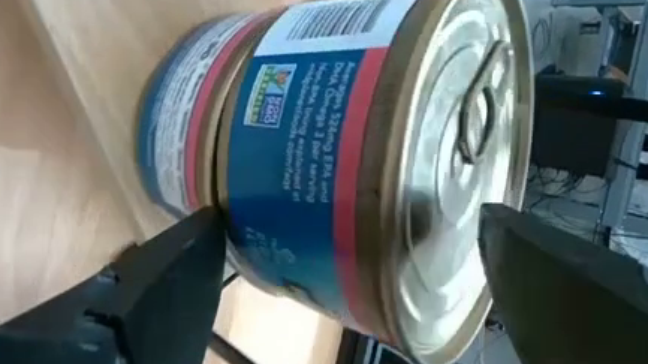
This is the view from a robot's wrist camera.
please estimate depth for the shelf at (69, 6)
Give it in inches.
It's roughly 4.7 inches from the lens.
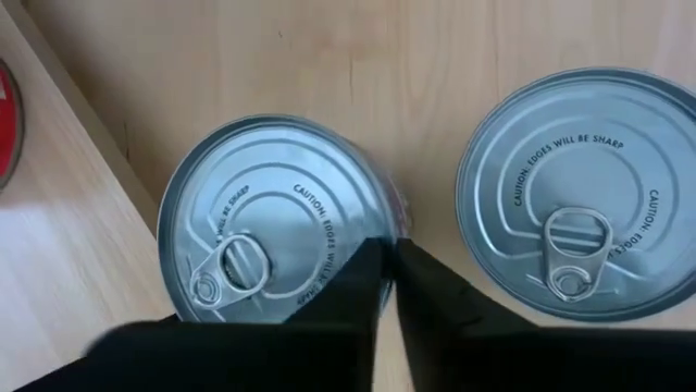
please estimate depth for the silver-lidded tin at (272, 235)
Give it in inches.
It's roughly 4.4 inches from the lens.
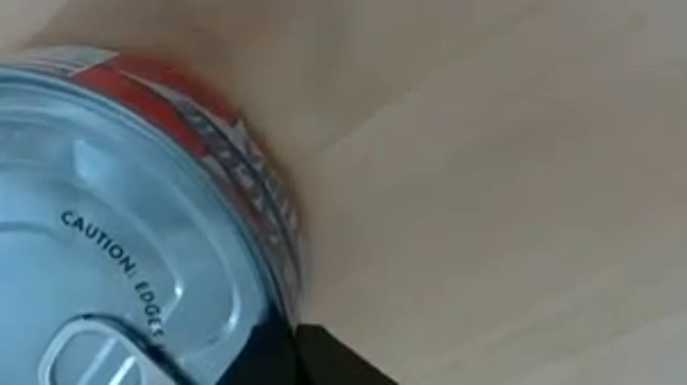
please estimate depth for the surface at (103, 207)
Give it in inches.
It's roughly 4.0 inches from the lens.
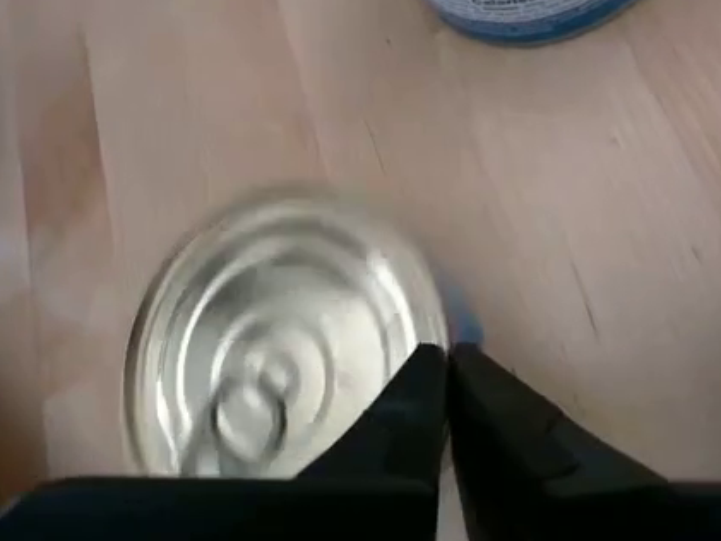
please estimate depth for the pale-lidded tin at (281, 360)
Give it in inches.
It's roughly 5.1 inches from the lens.
